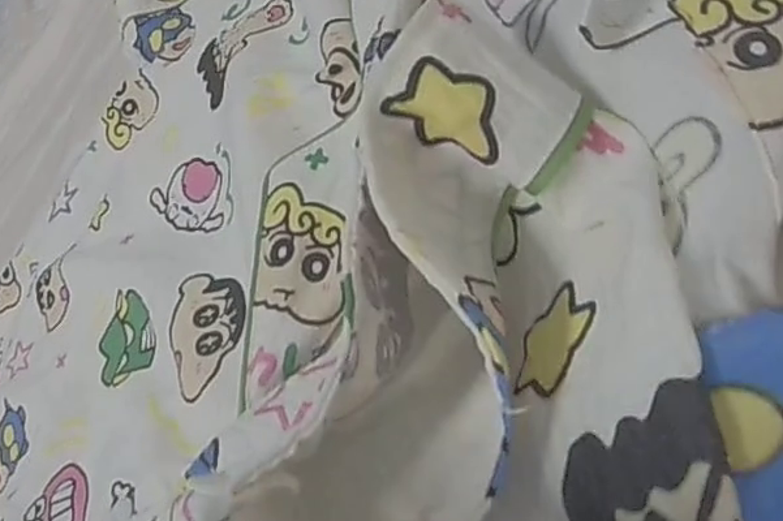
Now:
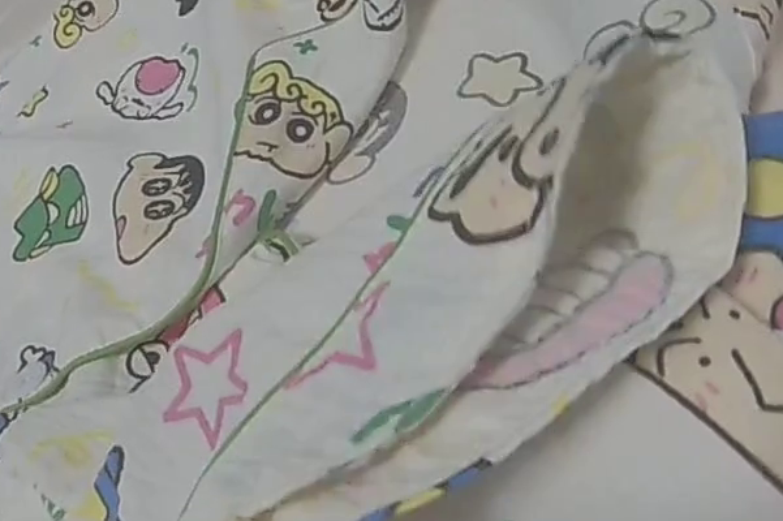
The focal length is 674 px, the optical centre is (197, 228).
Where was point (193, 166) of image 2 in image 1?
[235, 292]
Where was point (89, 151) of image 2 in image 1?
[147, 272]
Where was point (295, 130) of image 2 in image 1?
[310, 268]
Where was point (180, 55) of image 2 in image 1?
[216, 157]
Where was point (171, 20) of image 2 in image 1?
[204, 114]
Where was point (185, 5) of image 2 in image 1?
[214, 98]
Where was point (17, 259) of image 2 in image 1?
[105, 384]
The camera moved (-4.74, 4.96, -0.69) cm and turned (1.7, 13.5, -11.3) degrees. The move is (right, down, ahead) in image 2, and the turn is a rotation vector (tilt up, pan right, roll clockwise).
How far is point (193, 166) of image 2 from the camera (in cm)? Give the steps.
In image 1: (235, 292)
Lens distortion: small
Without the rotation = (235, 292) rotated by (-1.7, -13.5, 11.3) degrees = (60, 304)
Shift in y = 304 − 166 = 138 px
Pixels from centre = 304 − 228 = 76 px
Depth = (focal length × move down − pixels from centre × move ahead) ÷ shift = (674 × 4.96 − 76 × (-0.69)) ÷ 138 = (3343.04 − (-52.44)) ÷ 138 = 3395.48 ÷ 138 = 24.6 cm
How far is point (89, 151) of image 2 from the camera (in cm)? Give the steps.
In image 1: (147, 272)
Lens distortion: small
Without the rotation = (147, 272) rotated by (-1.7, -13.5, 11.3) degrees = (-28, 267)
Shift in x = -28 − 89 = -117 px
Pixels from centre = -28 − 197 = -225 px
Depth = (focal length × move right − pixels from centre × move ahead) ÷ shift = (674 × (-4.74) − (-225) × (-0.69)) ÷ (-117) = (-3194.76 − 155.25) ÷ (-117) = -3350.01 ÷ (-117) = 28.6 cm
